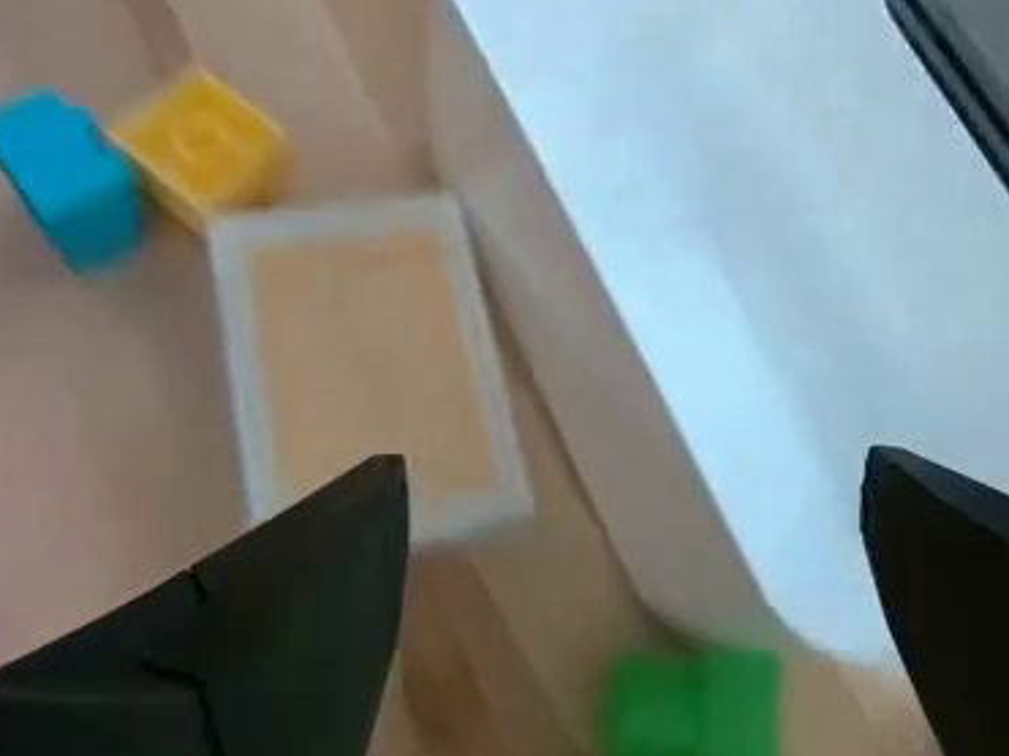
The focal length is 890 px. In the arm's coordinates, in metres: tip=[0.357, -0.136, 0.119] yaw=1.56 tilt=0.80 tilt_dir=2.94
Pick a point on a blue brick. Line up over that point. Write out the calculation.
Blue brick: pixel (72, 175)
Going straight down, the gripper lands at: (512, 627)
Offset right in the picture ≈ -0.115 m
Offset up in the picture ≈ 0.096 m
Picture right, in the arm's axes = (cos(yaw), sin(yaw)) = (cos(1.56), sin(1.56)) = (0.011, 1.000)
Picture up, in the arm's axes = (-sin(yaw), cos(yaw)) = (-1.000, 0.011)
Move = offset right × picture right + offset up × picture up = -0.115 × (0.011, 1.000) + 0.096 × (-1.000, 0.011) = (-0.097, -0.114) m
Target = tip + move = (0.357, -0.136) + (-0.097, -0.114) = (0.260, -0.250) m
Distance to move = √((-0.097)² + (-0.114)²) = 0.150 m
Lined up before the move (within 0.02 m)? 0.150 ≥ 0.02, so no
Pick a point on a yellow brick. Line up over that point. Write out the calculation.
Yellow brick: pixel (199, 137)
Going straight down, the gripper lands at: (512, 627)
Offset right in the picture ≈ -0.091 m
Offset up in the picture ≈ 0.118 m
Picture right, in the arm's axes = (cos(yaw), sin(yaw)) = (cos(1.56), sin(1.56)) = (0.011, 1.000)
Picture up, in the arm's axes = (-sin(yaw), cos(yaw)) = (-1.000, 0.011)
Move = offset right × picture right + offset up × picture up = -0.091 × (0.011, 1.000) + 0.118 × (-1.000, 0.011) = (-0.119, -0.090) m
Target = tip + move = (0.357, -0.136) + (-0.119, -0.090) = (0.238, -0.226) m
Distance to move = √((-0.119)² + (-0.090)²) = 0.149 m
Lined up before the move (within 0.02 m)? 0.149 ≥ 0.02, so no
